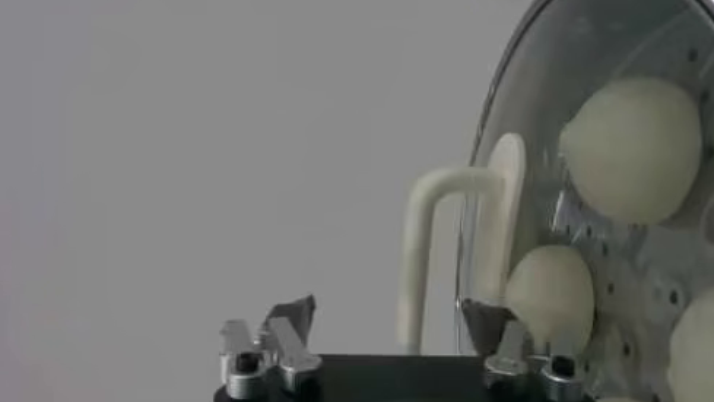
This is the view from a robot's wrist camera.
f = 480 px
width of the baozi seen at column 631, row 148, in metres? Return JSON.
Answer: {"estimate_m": 0.07}
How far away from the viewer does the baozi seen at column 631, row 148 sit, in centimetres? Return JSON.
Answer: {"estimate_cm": 24}
